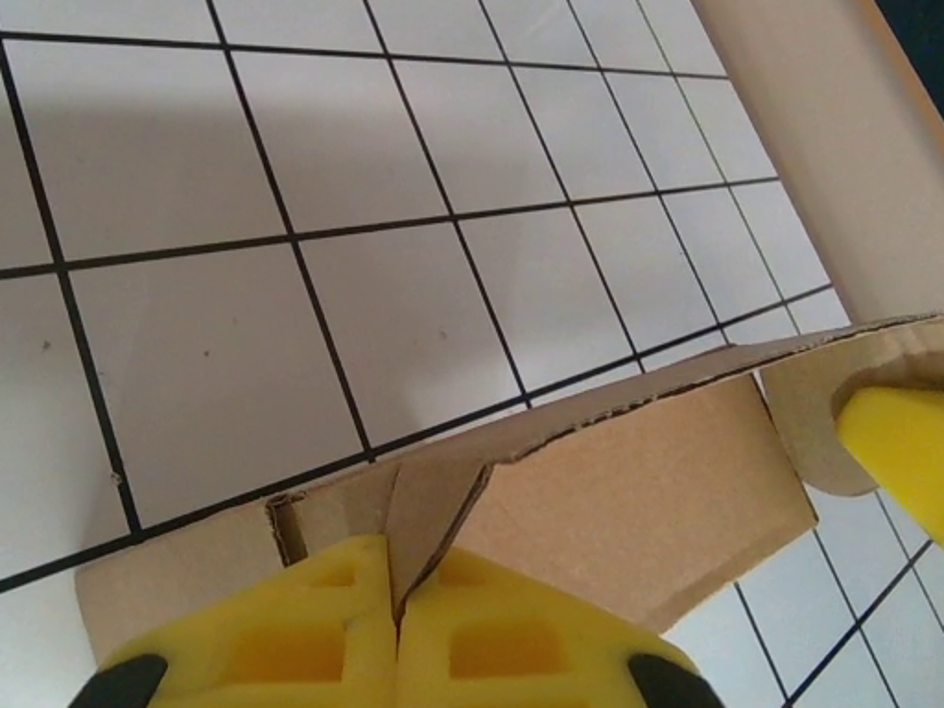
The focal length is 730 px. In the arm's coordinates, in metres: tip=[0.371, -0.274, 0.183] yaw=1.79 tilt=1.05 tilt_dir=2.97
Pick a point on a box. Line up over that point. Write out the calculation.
Box: pixel (633, 493)
Going straight down, the gripper lands at: (72, 634)
Gap right in the image: about 0.081 m
Gap up in the image: about 0.025 m
Image right, in the arm's axes = (cos(yaw), sin(yaw)) = (cos(1.79), sin(1.79)) = (-0.217, 0.976)
Image up, in the arm's axes = (-sin(yaw), cos(yaw)) = (-0.976, -0.217)
Move = gap right * image right + gap up * image up = 0.081 * (-0.217, 0.976) + 0.025 * (-0.976, -0.217) = (-0.042, 0.074) m
Target = tip + move = (0.371, -0.274) + (-0.042, 0.074) = (0.329, -0.200) m
Length of the move = sqrt((-0.042)^2 + 0.074^2) = 0.085 m
Lined up already (within 0.02 m)? 0.085 >= 0.02, so no
